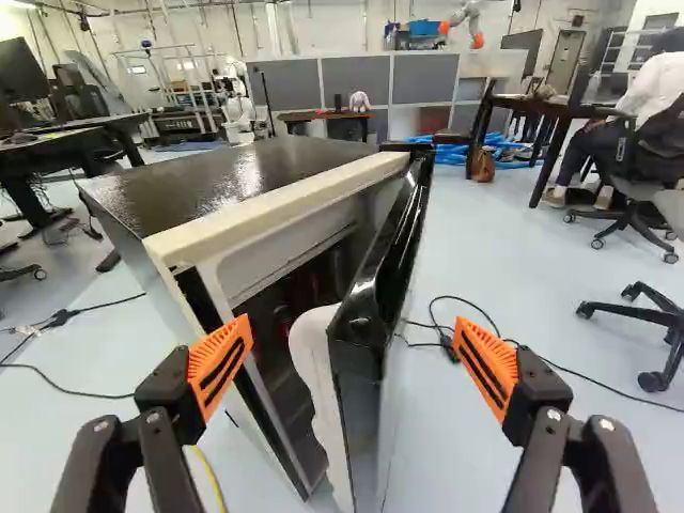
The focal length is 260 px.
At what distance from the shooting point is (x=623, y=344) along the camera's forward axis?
1046mm

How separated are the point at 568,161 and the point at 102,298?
3.56 metres

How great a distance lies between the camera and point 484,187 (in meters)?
2.60

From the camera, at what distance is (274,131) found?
299.0 centimetres

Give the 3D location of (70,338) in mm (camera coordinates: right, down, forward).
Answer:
(-1326, 326, 1152)

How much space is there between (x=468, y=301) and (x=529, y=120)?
405.8 centimetres

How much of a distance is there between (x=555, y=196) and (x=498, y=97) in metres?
1.10

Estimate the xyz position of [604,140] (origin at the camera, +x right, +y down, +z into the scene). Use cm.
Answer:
(183.4, -93.6, 180.2)

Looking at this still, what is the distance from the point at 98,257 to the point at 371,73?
328.4 centimetres

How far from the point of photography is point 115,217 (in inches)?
10.96

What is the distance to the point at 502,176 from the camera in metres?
2.89

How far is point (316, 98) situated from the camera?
9.908ft

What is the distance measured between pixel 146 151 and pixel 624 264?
6.72m

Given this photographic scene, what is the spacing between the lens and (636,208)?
1.60 meters

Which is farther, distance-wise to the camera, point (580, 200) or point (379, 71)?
point (379, 71)

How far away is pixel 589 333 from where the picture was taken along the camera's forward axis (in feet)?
3.61

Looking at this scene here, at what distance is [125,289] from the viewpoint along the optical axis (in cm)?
144.4

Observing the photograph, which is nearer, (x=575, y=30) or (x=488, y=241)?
(x=488, y=241)

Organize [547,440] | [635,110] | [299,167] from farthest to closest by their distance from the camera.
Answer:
[635,110] → [299,167] → [547,440]

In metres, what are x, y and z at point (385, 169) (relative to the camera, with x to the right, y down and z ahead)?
(0.055, -0.168, 0.431)

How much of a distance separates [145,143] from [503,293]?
251.74 inches

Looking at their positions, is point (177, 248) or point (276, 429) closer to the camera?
point (177, 248)

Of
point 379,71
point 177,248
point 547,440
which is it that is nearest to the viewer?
point 547,440
